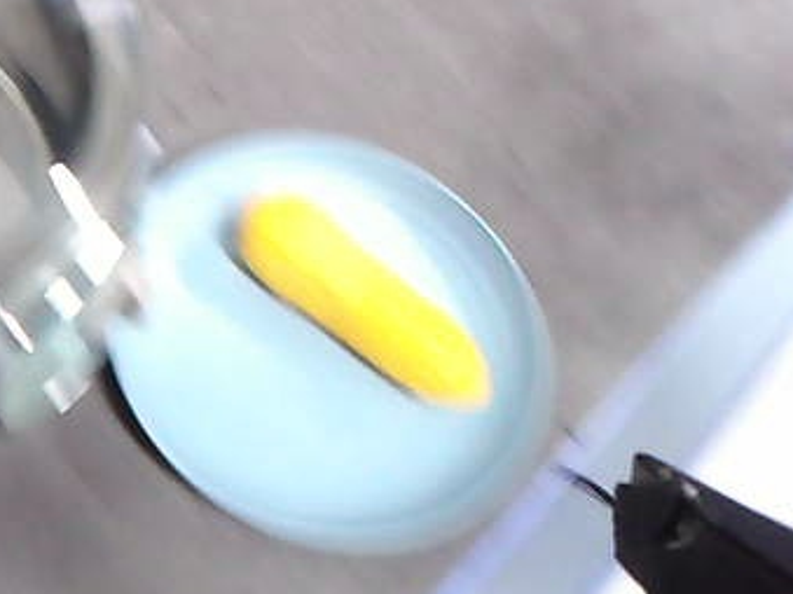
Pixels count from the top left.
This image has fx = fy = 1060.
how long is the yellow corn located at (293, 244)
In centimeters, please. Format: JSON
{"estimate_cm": 13.4}
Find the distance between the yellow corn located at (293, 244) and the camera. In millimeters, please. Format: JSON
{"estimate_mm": 460}
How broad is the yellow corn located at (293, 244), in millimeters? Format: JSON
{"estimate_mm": 37}
